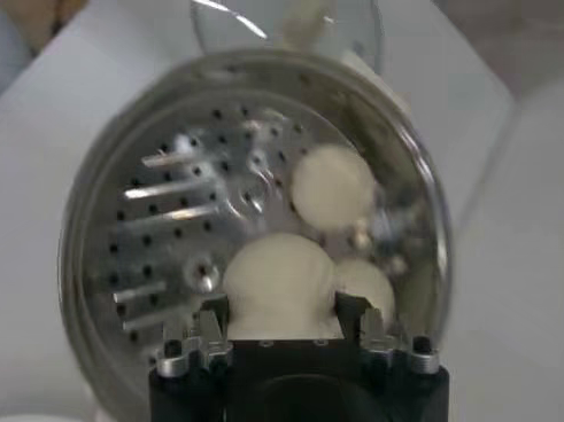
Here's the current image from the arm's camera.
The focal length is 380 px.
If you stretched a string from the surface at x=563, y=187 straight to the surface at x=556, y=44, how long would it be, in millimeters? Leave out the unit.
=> 358
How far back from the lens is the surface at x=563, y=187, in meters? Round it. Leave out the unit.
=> 0.53
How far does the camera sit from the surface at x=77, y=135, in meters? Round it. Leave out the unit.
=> 0.41
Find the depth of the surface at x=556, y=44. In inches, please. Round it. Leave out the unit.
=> 28
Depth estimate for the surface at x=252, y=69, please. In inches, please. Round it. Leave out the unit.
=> 11
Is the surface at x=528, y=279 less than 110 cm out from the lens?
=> Yes
